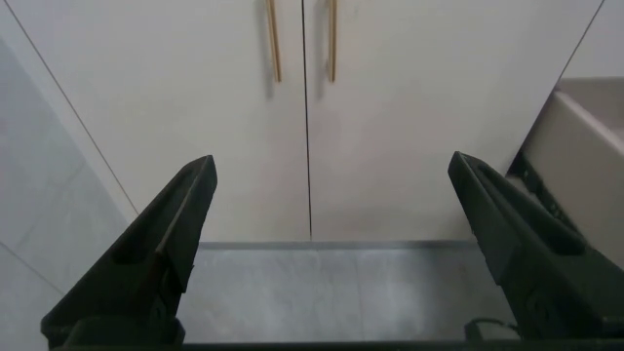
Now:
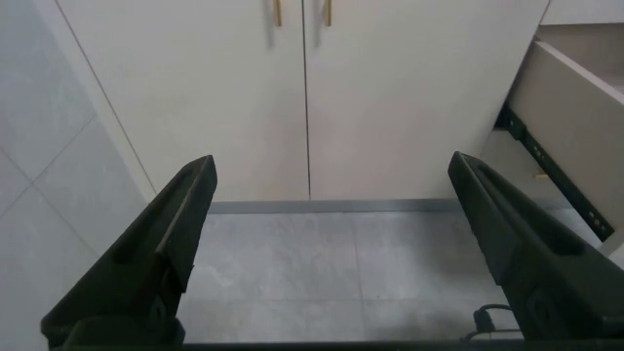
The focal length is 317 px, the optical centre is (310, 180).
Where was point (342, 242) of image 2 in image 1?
[345, 282]
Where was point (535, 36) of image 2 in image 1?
[554, 86]
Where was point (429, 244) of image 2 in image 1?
[435, 285]
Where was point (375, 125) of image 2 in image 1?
[381, 172]
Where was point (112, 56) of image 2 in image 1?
[99, 108]
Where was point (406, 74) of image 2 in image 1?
[414, 124]
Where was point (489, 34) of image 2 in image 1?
[506, 86]
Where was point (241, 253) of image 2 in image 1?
[239, 294]
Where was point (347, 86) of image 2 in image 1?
[351, 135]
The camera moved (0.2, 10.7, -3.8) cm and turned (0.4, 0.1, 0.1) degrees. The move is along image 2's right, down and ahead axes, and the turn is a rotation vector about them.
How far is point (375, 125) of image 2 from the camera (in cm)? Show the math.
In image 1: (381, 172)
Lens distortion: small
Without the rotation = (381, 172) rotated by (-0.4, -0.1, -0.1) degrees = (380, 174)
Parallax in y = 174 - 125 = 49 px
Pixels from centre = 174 - 180 = -6 px
Depth = (focal length · move down - pixels from centre · move ahead) / parallax = (317 · 10.7 - (-6) · (-3.8)) / 49 = (3391.9 - 22.8) / 49 = 3369.1 / 49 = 68.8 cm
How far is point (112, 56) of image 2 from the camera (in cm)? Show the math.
In image 1: (99, 108)
Lens distortion: small
Without the rotation = (99, 108) rotated by (-0.4, -0.1, -0.1) degrees = (98, 111)
Parallax in y = 111 - 56 = 55 px
Pixels from centre = 111 - 180 = -69 px
Depth = (focal length · move down - pixels from centre · move ahead) / parallax = (317 · 10.7 - (-69) · (-3.8)) / 55 = (3391.9 - 262.2) / 55 = 3129.7 / 55 = 56.9 cm
